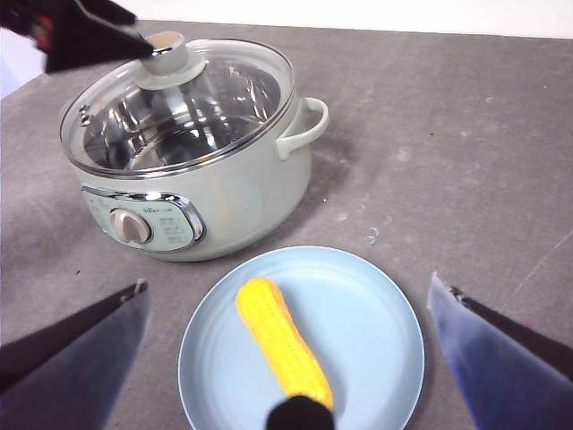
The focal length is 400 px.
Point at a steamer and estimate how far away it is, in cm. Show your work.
Position in the image: (223, 202)
Edges: (99, 225), (292, 65)
Apparent span = √((292 - 99)² + (225 - 65)²) = 251 px
Physical span ≈ 24.2 cm
Distance from the camera = focal length · physical span / apparent span = 400 · 24.2 / 251 = 38.6 cm
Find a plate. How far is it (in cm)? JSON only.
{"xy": [375, 322], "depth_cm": 35.7}
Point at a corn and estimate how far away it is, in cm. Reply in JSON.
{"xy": [282, 341], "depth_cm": 32.8}
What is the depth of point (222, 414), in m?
0.062
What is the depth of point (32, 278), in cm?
45.3
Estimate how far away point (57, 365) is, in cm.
6.9
